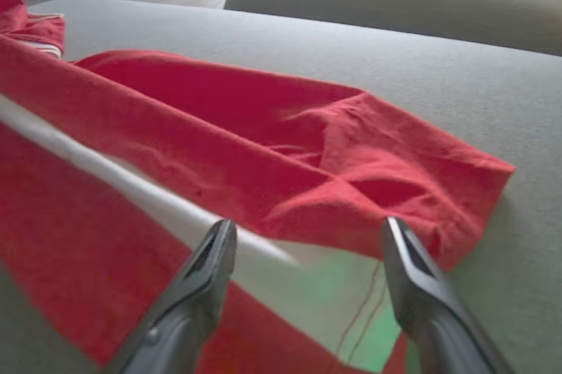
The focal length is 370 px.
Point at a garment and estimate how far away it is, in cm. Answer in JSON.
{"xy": [198, 154], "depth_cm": 18.9}
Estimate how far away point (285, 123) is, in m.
0.227
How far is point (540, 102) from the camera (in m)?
0.273
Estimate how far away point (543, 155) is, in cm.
23.1
